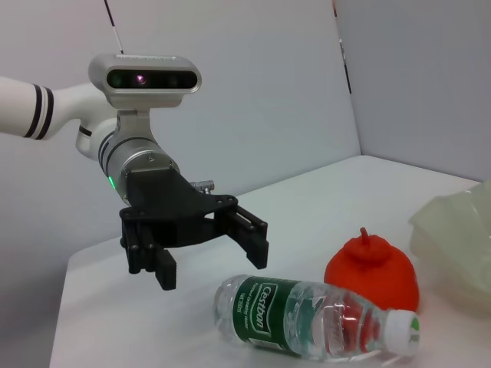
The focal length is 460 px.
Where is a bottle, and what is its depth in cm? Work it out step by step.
Position in the image: (311, 320)
Endpoints: (213, 310), (419, 331)
Span in the image = √((419 - 213)² + (331 - 310)²) = 207 px
Real span ≈ 17.9 cm
Depth = focal length × real span / span in the image = 460 × 17.9 / 207 = 39.8 cm
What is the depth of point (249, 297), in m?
0.41
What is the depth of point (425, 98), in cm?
72.5
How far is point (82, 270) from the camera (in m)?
0.74
